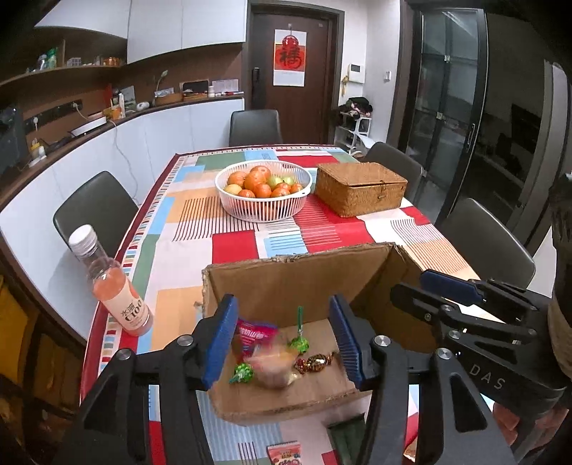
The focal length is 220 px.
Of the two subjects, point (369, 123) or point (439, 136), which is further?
point (369, 123)

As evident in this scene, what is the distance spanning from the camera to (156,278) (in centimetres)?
37.8

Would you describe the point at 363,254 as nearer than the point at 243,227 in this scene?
Yes

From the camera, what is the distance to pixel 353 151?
192.1cm

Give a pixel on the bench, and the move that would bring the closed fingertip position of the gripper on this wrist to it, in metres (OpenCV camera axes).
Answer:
[171,258], offset (-0.234, -0.004, 0.289)

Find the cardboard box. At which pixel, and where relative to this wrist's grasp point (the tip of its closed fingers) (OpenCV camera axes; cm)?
[304, 283], offset (2.4, 1.2, 12.5)

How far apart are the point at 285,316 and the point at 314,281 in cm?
7.3

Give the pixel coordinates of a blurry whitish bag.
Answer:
(273, 365)

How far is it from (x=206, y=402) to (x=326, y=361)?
0.175m

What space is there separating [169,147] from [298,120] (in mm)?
1377

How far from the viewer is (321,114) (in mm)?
2137

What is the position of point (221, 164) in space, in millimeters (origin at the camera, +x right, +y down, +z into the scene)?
(-253, -321, 834)

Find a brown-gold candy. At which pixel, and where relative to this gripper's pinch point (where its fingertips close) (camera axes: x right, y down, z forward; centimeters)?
[314, 362], offset (4.2, 12.6, 13.3)

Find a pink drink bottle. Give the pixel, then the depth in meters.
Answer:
[118, 297], 0.230 meters

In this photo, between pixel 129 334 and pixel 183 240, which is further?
pixel 183 240

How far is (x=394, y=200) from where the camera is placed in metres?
0.594

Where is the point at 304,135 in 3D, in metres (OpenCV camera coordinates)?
(0.232, -1.220, 2.269)

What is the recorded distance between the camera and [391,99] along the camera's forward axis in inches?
57.72

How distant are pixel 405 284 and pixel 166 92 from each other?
2.221 m

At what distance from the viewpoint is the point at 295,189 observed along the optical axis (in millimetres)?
559

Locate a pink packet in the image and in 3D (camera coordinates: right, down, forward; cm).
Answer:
(252,333), at (-3.8, 10.9, 25.1)

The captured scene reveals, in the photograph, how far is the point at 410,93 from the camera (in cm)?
130.0

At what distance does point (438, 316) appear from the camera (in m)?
0.096
